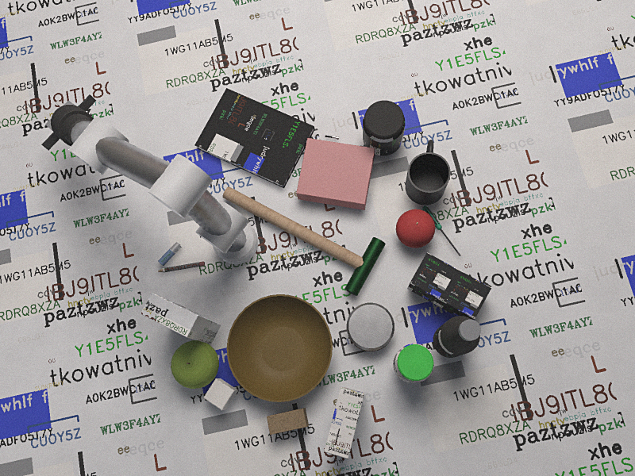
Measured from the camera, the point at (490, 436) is 1.10 meters away.
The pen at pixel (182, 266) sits 1.20 meters from the camera.
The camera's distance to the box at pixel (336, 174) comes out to 1.19 meters.
